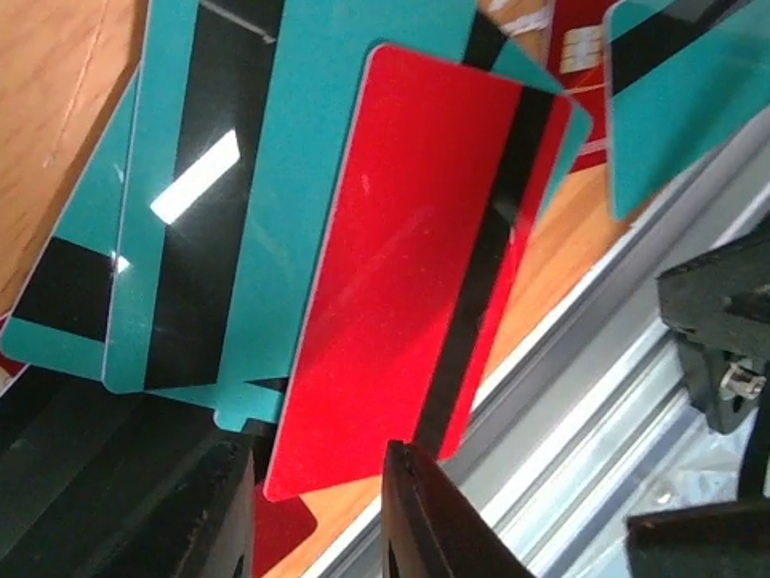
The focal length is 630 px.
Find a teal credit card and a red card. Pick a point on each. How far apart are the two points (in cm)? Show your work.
Teal credit card: pixel (719, 36), depth ≈ 14.7 cm
Red card: pixel (423, 247), depth ≈ 11.9 cm
Offset in the image plane ≈ 9.1 cm
Depth offset = 14.7 − 11.9 = 2.8 cm
Distance = √(offset in the image plane² + depth offset²) = √(9.1² + 2.8²) = 9.5 cm
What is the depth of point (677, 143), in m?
0.155
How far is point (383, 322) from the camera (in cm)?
12.1
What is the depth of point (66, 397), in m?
0.093
